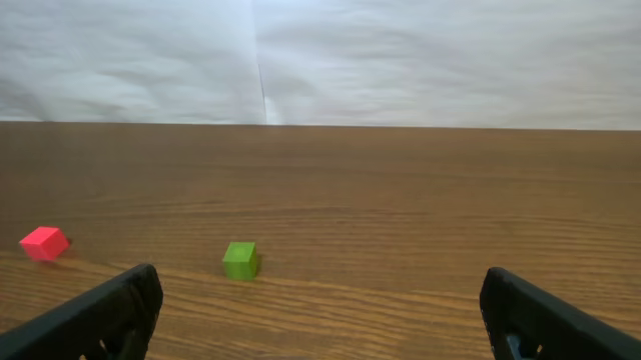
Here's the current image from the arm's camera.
Q: keeping the gripper still, which horizontal direction in the frame should the red cube @ (45, 243) go to line up with it?
A: right
Q: is the green cube @ (241, 258) right of my fingertips? (yes/no)
A: no
